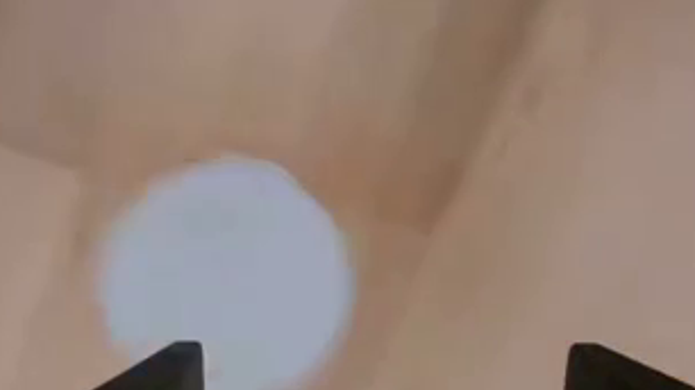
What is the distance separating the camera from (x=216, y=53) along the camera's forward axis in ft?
0.609

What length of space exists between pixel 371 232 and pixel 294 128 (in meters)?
0.034

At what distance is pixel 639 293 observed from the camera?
0.671 feet

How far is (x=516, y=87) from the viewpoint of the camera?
0.638 ft

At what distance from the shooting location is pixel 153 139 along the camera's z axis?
186 mm

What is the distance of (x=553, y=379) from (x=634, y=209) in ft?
0.171

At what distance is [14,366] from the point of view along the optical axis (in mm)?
189

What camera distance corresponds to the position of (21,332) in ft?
0.616

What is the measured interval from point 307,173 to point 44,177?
0.067 metres

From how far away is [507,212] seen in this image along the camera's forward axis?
0.198 m

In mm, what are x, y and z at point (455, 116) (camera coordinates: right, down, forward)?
(28, -20, 194)

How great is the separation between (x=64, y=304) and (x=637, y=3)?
0.168 meters

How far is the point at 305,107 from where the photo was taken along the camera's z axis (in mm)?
189

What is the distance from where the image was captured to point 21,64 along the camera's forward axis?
0.592 ft

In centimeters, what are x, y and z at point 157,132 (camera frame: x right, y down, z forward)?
(-4.8, -1.6, 18.6)

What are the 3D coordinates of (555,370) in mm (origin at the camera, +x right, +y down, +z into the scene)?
(58, 50, 205)

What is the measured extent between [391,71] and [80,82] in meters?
0.078

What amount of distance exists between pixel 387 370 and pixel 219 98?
86 millimetres
